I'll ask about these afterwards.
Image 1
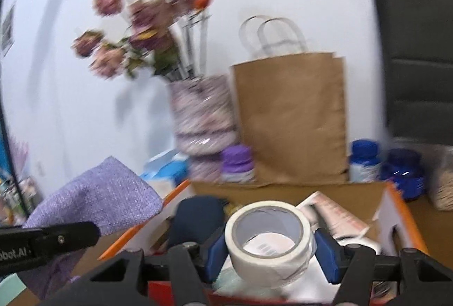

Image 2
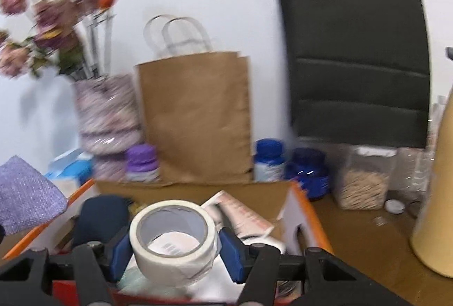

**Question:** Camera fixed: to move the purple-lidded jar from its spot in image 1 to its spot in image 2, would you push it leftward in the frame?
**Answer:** yes

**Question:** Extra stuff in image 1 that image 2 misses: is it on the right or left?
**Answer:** left

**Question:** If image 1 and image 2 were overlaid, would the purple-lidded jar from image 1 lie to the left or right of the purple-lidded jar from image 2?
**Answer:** right

